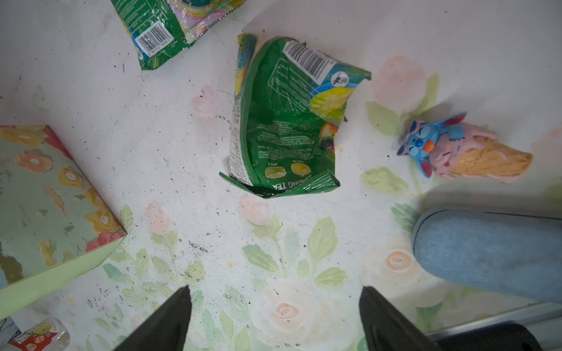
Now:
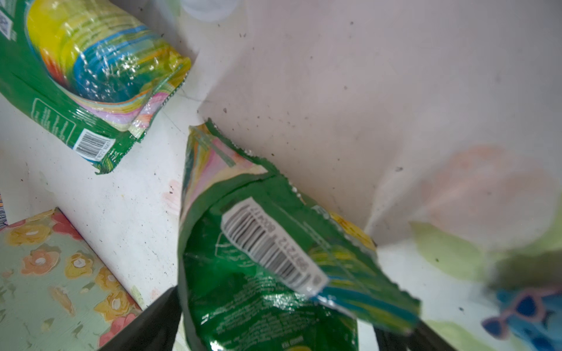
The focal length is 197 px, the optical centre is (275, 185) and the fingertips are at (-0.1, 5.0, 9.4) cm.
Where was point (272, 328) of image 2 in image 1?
[286, 153]
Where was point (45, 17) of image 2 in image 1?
out of view
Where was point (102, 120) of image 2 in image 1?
[175, 17]
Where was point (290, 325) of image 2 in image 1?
[296, 155]
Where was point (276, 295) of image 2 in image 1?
[288, 137]
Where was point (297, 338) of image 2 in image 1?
[300, 160]
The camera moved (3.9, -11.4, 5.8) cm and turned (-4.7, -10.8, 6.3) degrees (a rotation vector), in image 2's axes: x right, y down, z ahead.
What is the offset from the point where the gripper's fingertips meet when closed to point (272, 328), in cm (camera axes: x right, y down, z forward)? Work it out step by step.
In image 1: (286, 153)
Lens distortion: small
Without the rotation = (286, 153) rotated by (4.7, 10.8, -6.3) degrees = (320, 132)
Parallax in y = 132 - 328 = -196 px
Pixels from centre = 132 - 185 = -53 px
Depth = (focal length * move down - pixels from centre * move ahead) / parallax = (197 * (-11.4) - (-53) * 5.8) / (-196) = (-2245.8 - (-307.4)) / (-196) = -1938.4 / (-196) = 9.9 cm
Right of the camera ~ -0.1 cm
Down from the camera ~ 6.7 cm
Offset = (right, down, depth) - fingertips = (-0.1, 6.7, 9.9) - (-0.1, 5.0, 9.4) = (0.0, 1.7, 0.5) cm
Is that point where the fingertips would close? maybe
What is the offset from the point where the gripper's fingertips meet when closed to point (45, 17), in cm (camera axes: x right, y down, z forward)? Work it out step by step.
In image 1: out of view, so can't triangulate
Depth by eye ~ 9.1 cm
Right of the camera ~ -10.5 cm
Down from the camera ~ -7.3 cm
Offset = (right, down, depth) - fingertips = (-10.5, -7.3, 9.1) - (-0.1, 5.0, 9.4) = (-10.4, -12.3, -0.3) cm
Is that point where the fingertips would close? no
